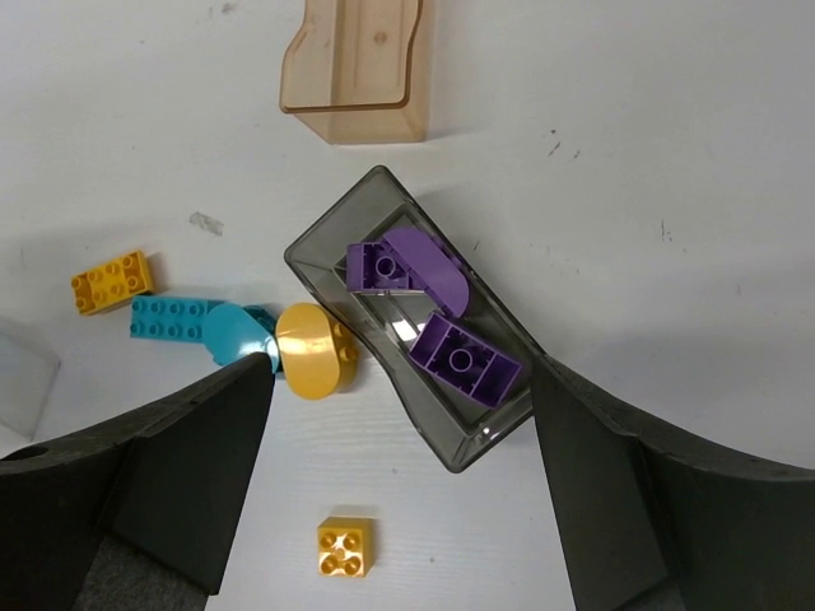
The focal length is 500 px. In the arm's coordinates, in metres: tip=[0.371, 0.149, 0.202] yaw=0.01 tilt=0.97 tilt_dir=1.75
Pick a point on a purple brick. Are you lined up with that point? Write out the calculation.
Purple brick: pixel (446, 350)
Going straight down, the gripper lands at: (471, 354)
Gap right in the image ≈ -0.015 m
Gap up in the image ≈ 0.002 m
Image right, in the arm's axes = (cos(yaw), sin(yaw)) = (cos(0.01), sin(0.01)) = (1.000, 0.010)
Image up, in the arm's axes = (-sin(yaw), cos(yaw)) = (-0.010, 1.000)
Move = gap right × image right + gap up × image up = -0.015 × (1.000, 0.010) + 0.002 × (-0.010, 1.000) = (-0.015, 0.002) m
Target = tip + move = (0.371, 0.149) + (-0.015, 0.002) = (0.356, 0.151) m
Length of the move = √((-0.015)² + 0.002²) = 0.015 m
Lined up (within 0.02 m)? 0.015 < 0.02, so yes
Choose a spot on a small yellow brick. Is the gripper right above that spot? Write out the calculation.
Small yellow brick: pixel (344, 537)
Going straight down, the gripper lands at: (471, 354)
Gap right in the image ≈ -0.085 m
Gap up in the image ≈ -0.119 m
Image right, in the arm's axes = (cos(yaw), sin(yaw)) = (cos(0.01), sin(0.01)) = (1.000, 0.010)
Image up, in the arm's axes = (-sin(yaw), cos(yaw)) = (-0.010, 1.000)
Move = gap right × image right + gap up × image up = -0.085 × (1.000, 0.010) + (-0.119) × (-0.010, 1.000) = (-0.084, -0.120) m
Target = tip + move = (0.371, 0.149) + (-0.084, -0.120) = (0.287, 0.029) m
Length of the move = √((-0.084)² + (-0.120)²) = 0.146 m
Lined up (within 0.02 m)? 0.146 ≥ 0.02, so no
